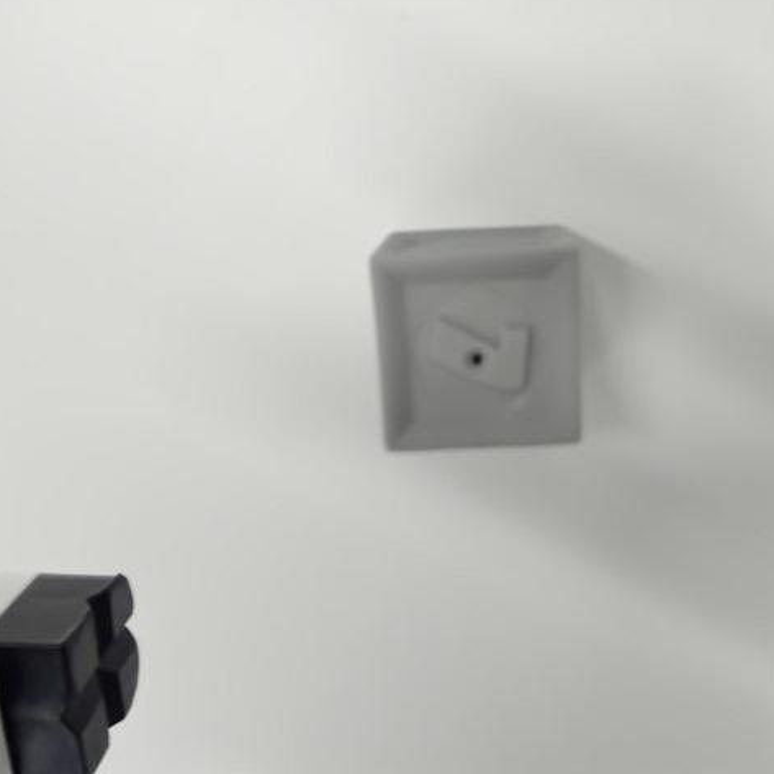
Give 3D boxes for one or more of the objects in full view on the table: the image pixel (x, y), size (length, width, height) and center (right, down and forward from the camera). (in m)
- gray square block: [478, 329], [0.054, 0.052, 0.056], [0.027, -0.017, 0.237] m

